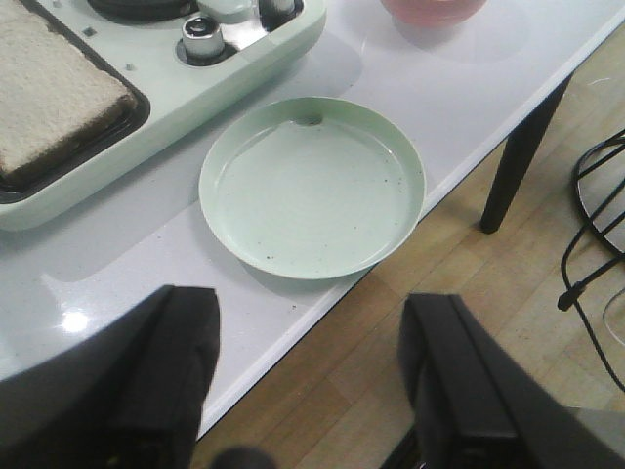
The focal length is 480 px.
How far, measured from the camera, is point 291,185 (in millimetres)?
410

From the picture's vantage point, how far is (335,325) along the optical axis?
1144 millimetres

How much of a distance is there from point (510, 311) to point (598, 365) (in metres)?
0.212

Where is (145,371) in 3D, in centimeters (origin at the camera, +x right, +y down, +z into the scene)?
(-2.9, 2.8, 8.4)

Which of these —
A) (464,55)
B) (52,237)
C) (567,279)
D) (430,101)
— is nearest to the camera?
(52,237)

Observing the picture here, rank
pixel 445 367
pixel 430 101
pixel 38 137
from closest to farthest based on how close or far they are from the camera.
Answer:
pixel 445 367
pixel 38 137
pixel 430 101

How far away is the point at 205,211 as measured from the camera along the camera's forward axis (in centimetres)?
37.6

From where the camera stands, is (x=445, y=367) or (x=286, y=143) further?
(x=286, y=143)

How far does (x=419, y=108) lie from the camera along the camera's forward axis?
46.4 centimetres

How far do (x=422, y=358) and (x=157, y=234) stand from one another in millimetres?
329

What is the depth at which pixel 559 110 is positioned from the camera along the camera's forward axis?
4.948ft

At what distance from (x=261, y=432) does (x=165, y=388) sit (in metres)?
1.039

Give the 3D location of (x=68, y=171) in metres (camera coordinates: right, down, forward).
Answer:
(-0.179, -0.030, 0.353)

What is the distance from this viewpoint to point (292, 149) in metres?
0.431

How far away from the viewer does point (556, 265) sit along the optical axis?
1222 millimetres

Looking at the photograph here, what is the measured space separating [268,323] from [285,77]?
261 millimetres

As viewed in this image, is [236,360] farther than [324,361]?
No

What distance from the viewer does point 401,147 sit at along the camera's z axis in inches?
16.41

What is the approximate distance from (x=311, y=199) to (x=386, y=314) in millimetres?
820

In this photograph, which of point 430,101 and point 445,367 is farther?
point 430,101

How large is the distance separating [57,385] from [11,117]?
14.19 inches

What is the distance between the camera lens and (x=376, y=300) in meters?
1.179

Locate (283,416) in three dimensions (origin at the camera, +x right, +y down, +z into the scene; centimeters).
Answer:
(-6.4, 43.8, 103.6)
